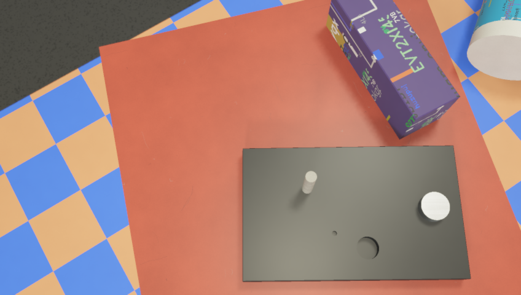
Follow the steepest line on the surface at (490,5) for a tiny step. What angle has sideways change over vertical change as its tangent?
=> ~24 degrees
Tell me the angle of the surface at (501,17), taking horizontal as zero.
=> ~42 degrees
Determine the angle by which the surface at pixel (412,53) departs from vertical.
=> ~90 degrees
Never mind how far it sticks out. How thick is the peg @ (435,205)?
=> ~1 in
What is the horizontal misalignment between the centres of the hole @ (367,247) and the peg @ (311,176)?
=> ~3 in
